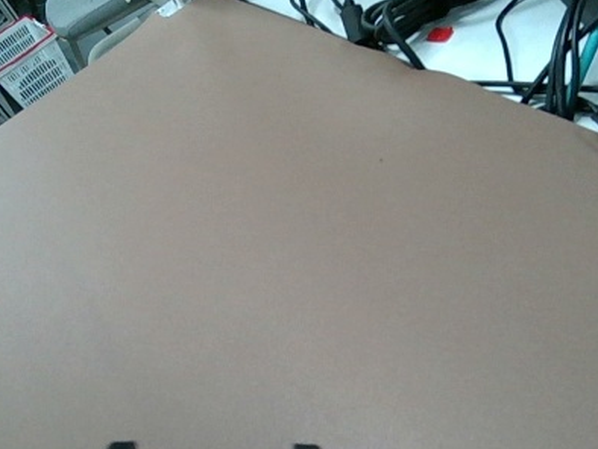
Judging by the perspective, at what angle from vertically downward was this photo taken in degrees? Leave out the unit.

47

